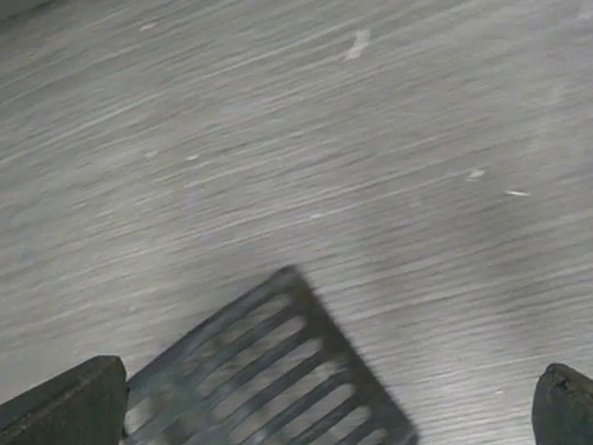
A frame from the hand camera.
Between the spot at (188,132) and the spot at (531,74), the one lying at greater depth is the spot at (188,132).
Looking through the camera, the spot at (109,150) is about 34.1 centimetres away.
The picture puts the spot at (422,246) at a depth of 28.4 centimetres.
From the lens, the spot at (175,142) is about 32.8 centimetres away.
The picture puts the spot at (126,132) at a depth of 33.8 centimetres.
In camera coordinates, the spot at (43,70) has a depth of 35.7 centimetres.
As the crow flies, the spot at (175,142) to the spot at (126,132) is 2.7 centimetres.
